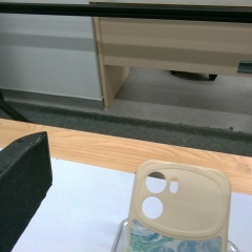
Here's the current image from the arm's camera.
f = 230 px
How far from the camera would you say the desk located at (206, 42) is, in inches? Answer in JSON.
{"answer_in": 46.3}

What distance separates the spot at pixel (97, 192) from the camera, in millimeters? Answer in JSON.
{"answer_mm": 318}

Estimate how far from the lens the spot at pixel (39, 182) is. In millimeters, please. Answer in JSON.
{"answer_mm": 78}

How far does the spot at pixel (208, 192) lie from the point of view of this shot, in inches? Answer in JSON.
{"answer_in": 7.3}

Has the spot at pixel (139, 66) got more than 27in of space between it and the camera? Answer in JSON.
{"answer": true}

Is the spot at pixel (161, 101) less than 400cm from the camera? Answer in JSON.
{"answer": true}

